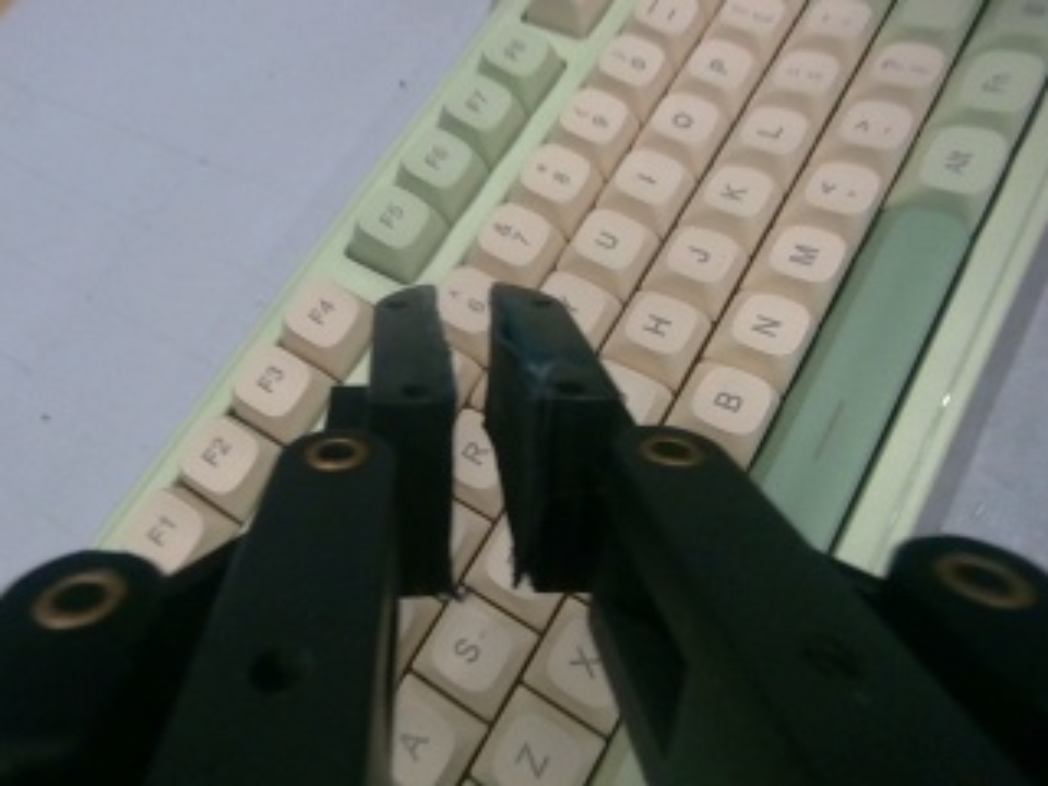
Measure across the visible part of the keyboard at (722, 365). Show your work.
Physical size: about 13.9 cm
Endpoints: (407, 128), (917, 512)
Apparent size = sqrt((917 - 407)^2 + (512 - 128)^2) = 638 px
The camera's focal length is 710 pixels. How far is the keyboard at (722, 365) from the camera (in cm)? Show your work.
Depth = focal length * physical size / apparent size = 710 * 13.9 / 638 = 15.5 cm
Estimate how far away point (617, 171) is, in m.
0.16
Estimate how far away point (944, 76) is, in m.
0.16
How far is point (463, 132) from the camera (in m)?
0.17
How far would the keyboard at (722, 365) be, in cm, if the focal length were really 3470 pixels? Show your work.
Depth = focal length * physical size / apparent size = 3470 * 13.9 / 638 = 75.6 cm
